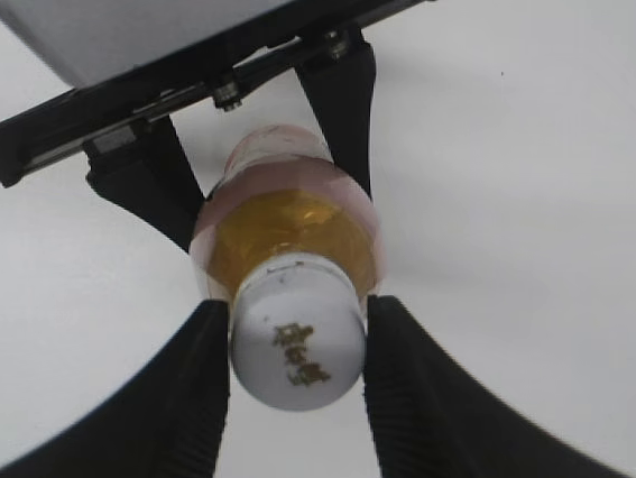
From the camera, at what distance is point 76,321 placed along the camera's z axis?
310 mm

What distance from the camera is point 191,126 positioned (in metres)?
0.308

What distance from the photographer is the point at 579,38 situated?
35.7 cm

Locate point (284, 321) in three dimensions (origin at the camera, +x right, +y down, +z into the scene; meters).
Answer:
(-0.007, 0.017, 0.111)

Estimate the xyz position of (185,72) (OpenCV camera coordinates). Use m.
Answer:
(-0.038, -0.048, 0.157)

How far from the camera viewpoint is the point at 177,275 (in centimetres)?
31.8

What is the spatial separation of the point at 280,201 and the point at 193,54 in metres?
0.048

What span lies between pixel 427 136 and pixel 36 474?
1.016 ft

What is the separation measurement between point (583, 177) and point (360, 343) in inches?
12.33

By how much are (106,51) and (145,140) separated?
8.9 cm

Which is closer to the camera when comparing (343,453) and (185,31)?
(185,31)

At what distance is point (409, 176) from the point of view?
0.342m

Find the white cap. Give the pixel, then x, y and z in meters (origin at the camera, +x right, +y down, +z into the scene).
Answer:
(298, 347), at (-0.004, 0.022, 0.113)

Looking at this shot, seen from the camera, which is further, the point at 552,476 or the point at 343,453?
the point at 343,453

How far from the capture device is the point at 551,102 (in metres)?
0.358

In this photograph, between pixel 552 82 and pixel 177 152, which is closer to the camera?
pixel 177 152

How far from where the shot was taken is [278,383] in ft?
0.378

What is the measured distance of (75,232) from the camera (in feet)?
0.994
